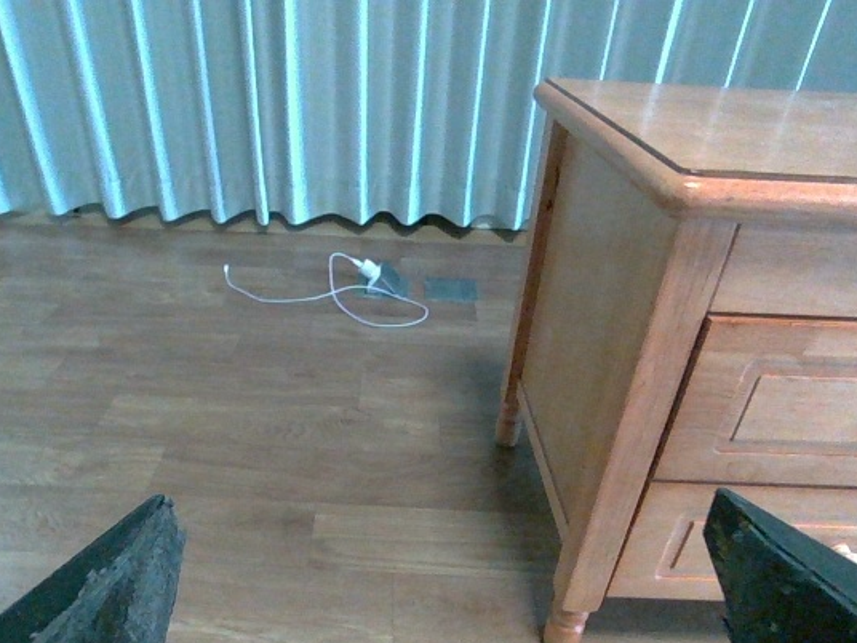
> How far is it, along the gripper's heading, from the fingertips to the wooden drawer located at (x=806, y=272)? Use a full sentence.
Ignoring sideways offset, the wooden drawer located at (x=806, y=272) is ahead of the fingertips along the gripper's axis by 0.315 m.
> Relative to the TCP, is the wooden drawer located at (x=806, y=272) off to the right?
yes
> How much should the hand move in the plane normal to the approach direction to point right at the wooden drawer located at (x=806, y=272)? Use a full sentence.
In gripper coordinates, pointing the fingers straight at the wooden drawer located at (x=806, y=272) calls for a shift of 0.272 m right and 0.070 m down.
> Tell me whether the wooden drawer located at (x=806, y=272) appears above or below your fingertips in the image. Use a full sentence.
In the image, the wooden drawer located at (x=806, y=272) is above the fingertips.
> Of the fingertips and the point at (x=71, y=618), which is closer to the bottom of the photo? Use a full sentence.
The point at (x=71, y=618) is closer to the bottom edge than the fingertips.
